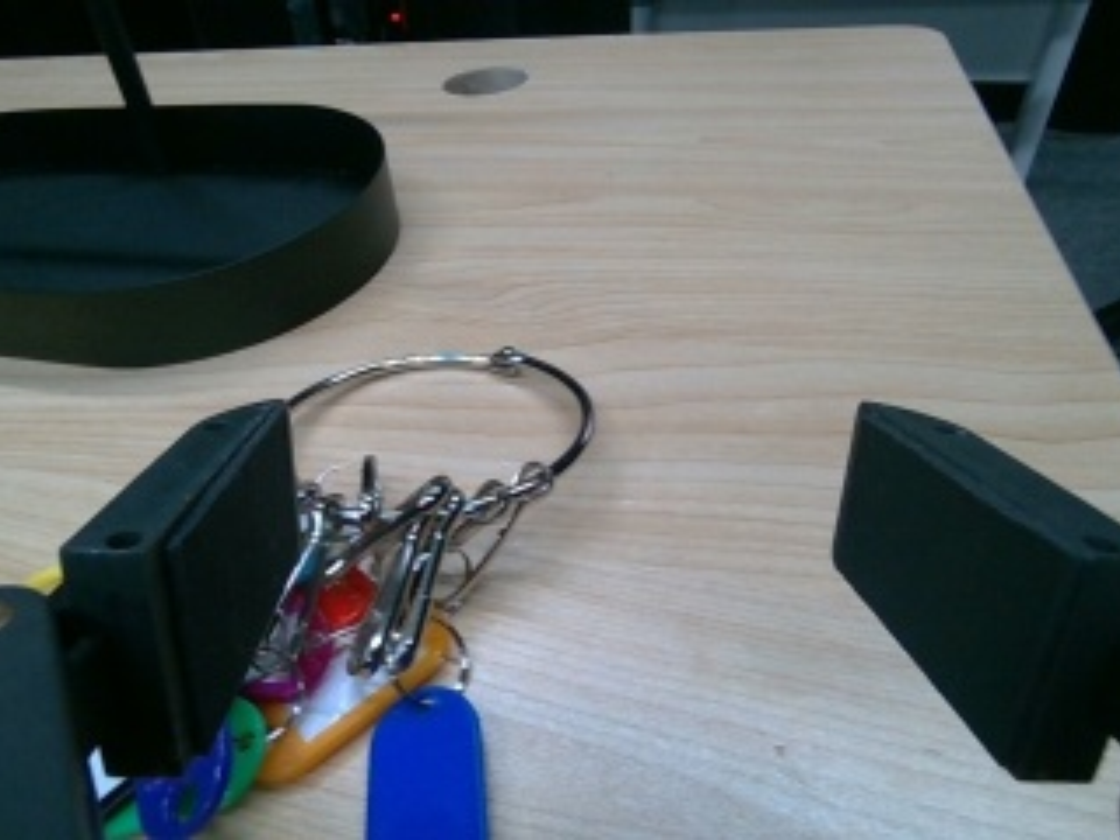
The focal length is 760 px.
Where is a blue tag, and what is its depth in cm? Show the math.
Location: (428, 768)
Edges: (372, 763), (481, 763)
Size in the image = 481 - 372 = 109 px
Physical size ~ 2.0 cm
Depth = focal length * physical size / size in the image = 760 * 2.0 / 109 = 13.9 cm
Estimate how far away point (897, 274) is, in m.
0.25
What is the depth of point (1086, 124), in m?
1.75
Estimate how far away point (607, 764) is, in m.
0.14
